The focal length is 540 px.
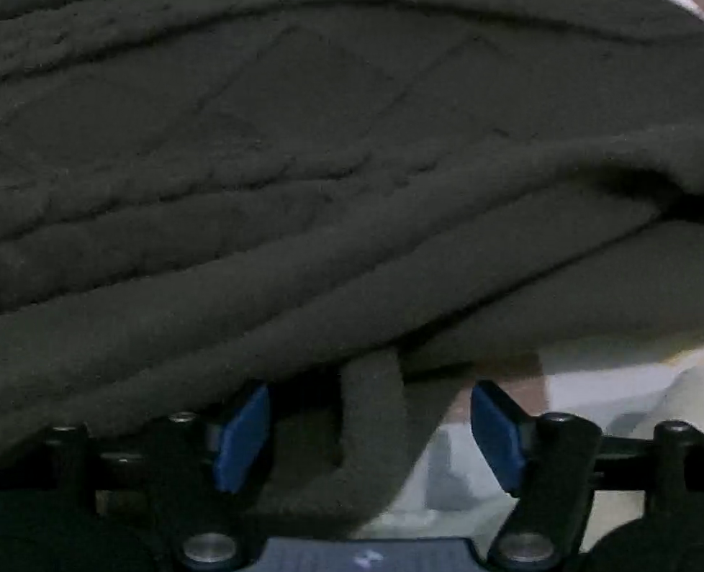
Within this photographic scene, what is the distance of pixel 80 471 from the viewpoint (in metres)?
0.08

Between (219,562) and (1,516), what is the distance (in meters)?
0.03

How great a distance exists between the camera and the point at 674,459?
0.257ft

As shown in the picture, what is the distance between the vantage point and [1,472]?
7.3 centimetres

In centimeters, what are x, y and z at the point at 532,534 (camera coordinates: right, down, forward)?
(2.3, 3.2, 6.1)

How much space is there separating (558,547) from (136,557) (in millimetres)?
53

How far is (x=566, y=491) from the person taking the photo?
73mm

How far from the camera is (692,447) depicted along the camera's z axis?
0.08 m

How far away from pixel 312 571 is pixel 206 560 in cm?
1.3

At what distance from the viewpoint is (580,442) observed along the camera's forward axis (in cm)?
9.0

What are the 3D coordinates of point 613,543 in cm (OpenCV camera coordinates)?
(3.3, 3.3, 5.7)

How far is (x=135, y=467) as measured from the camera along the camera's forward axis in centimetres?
8.9

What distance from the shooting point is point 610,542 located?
5.7 centimetres

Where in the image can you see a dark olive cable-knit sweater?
(245, 168)
